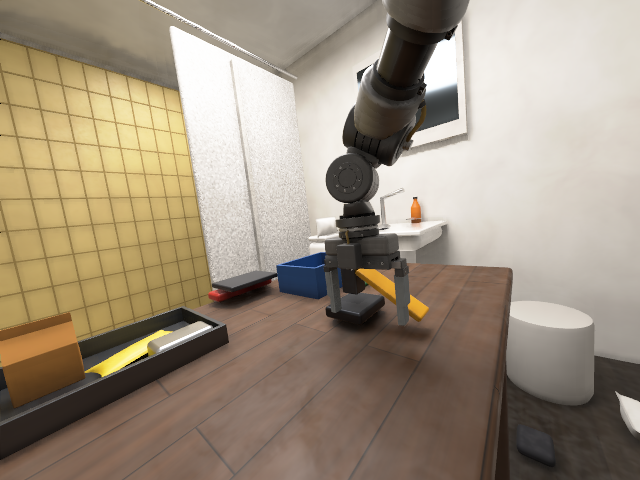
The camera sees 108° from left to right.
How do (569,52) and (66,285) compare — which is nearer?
(569,52)

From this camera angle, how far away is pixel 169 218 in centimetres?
236.7

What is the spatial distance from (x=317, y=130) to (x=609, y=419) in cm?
270.4

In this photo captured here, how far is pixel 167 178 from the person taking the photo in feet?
7.757

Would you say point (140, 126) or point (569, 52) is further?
point (140, 126)

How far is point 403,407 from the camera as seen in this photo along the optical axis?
0.245 meters

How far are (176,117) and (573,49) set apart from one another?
3.094 meters

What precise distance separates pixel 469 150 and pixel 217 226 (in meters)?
1.790

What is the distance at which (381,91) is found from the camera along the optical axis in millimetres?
265

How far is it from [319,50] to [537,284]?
266.3 cm

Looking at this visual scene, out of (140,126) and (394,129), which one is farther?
(140,126)

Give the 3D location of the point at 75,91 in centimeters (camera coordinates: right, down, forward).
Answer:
(-195.8, -118.9, 188.4)

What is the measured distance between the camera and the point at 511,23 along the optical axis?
55.54 inches

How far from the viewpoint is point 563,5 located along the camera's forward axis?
4.175ft

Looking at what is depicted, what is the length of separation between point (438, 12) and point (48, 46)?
10.750 ft

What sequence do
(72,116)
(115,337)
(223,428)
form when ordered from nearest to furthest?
(223,428) → (115,337) → (72,116)

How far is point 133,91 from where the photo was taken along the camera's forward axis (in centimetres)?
216.8

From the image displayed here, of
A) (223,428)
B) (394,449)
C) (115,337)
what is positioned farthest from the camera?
(115,337)

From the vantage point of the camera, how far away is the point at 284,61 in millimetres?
2480

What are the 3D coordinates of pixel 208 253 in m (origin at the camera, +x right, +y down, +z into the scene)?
(-0.702, 0.085, 1.481)

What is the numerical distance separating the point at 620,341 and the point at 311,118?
110.66 inches

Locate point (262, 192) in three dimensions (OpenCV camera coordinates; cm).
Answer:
(-43.7, -36.1, 179.0)

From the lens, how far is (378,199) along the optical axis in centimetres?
212.8
